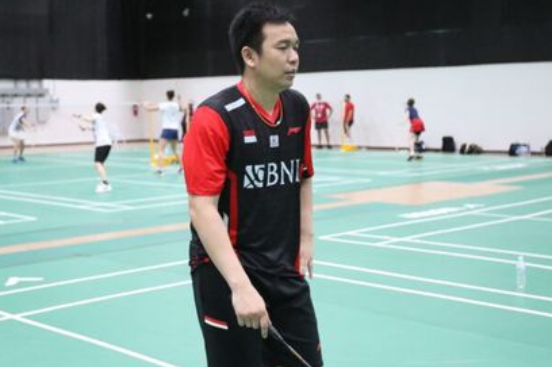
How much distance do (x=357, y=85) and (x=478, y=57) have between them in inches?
199

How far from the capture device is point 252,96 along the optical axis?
337 cm

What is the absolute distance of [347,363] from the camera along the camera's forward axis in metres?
5.82

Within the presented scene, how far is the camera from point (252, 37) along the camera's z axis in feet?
11.0

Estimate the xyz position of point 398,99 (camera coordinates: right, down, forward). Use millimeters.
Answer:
(4498, -3092, 29996)

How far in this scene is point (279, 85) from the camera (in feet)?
10.9

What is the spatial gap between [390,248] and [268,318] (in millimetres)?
7356

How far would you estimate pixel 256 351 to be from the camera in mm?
3289

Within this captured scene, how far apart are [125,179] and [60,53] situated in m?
18.1

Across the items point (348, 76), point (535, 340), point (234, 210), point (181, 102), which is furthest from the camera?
point (181, 102)

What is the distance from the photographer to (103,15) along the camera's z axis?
123ft

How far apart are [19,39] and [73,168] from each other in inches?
534

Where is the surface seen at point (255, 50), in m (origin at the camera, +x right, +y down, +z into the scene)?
(-0.09, -0.55, 3.34)

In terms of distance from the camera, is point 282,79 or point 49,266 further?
point 49,266

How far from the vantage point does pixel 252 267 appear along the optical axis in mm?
3344

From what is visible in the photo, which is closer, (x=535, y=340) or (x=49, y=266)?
(x=535, y=340)

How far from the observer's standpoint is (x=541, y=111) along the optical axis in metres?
26.7

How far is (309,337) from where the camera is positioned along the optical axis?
11.3 feet

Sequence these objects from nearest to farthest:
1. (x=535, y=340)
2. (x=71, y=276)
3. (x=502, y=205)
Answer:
(x=535, y=340) → (x=71, y=276) → (x=502, y=205)

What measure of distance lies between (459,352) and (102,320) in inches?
118

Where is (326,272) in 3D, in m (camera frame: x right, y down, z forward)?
(0.55, 0.97, 8.95)

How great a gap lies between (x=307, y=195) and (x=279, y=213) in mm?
321

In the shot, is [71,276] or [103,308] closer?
[103,308]
